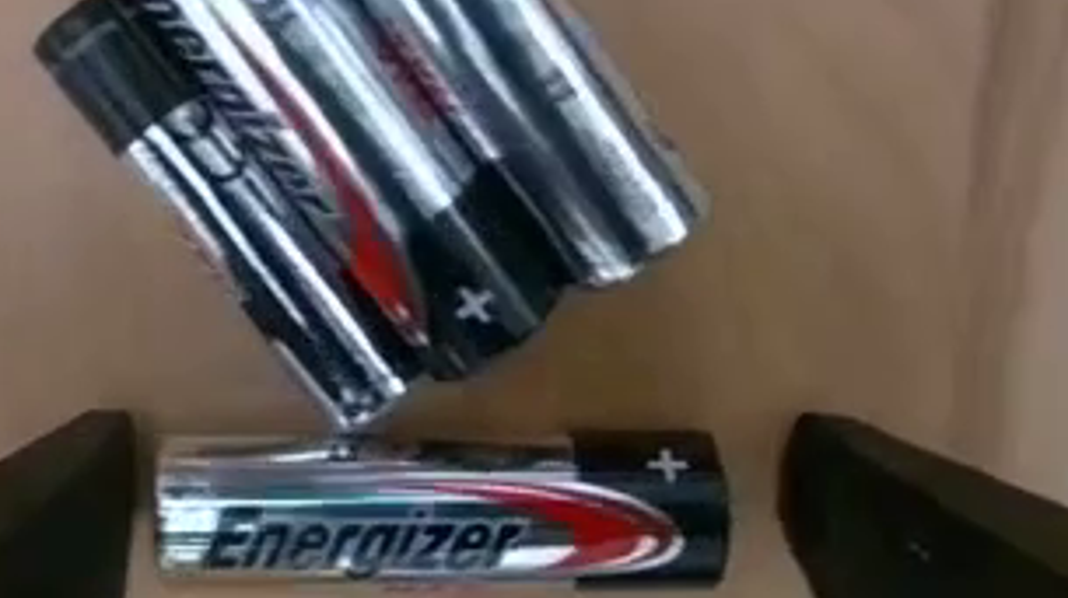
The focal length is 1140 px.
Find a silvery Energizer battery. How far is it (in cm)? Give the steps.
Location: (432, 543)
Endpoints: (155, 508), (726, 508)
Span in pixels = 726 − 155 = 571 px
True span ≈ 4.7 cm
Distance = focal length × true span / span in pixels = 1140 × 4.7 / 571 = 9.4 cm
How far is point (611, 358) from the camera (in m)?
0.099
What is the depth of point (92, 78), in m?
0.084
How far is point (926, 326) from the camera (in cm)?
9.9
